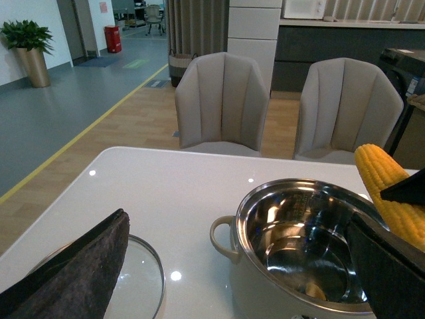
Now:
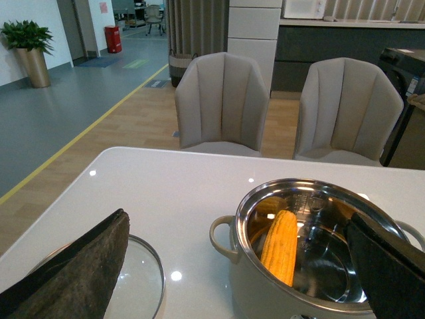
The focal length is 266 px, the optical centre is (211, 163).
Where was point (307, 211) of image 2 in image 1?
[307, 211]
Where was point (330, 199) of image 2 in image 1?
[330, 200]
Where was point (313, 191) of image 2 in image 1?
[314, 191]
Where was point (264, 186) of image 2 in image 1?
[265, 186]
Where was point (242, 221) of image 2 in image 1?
[242, 221]
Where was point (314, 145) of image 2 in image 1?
[314, 145]
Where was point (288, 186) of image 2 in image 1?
[289, 186]
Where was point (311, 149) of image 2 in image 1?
[311, 149]
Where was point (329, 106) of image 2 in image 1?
[329, 106]
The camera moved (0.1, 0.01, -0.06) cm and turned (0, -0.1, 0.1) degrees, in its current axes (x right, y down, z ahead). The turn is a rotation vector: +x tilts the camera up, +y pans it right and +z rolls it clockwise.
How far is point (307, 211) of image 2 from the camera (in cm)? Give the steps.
Same point in image 1: (307, 211)
Lens distortion: small
Corrected for the turn = (307, 211) rotated by (0, 0.1, -0.1) degrees = (308, 211)
Shift in x = 308 - 307 = 1 px, too small to triangulate
Depth ≈ 47.0 cm
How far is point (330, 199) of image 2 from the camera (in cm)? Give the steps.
Same point in image 1: (330, 200)
Lens distortion: small
Corrected for the turn = (330, 200) rotated by (0, 0.1, -0.1) degrees = (331, 200)
Shift in x = 331 - 330 = 1 px, too small to triangulate
Depth ≈ 45.5 cm
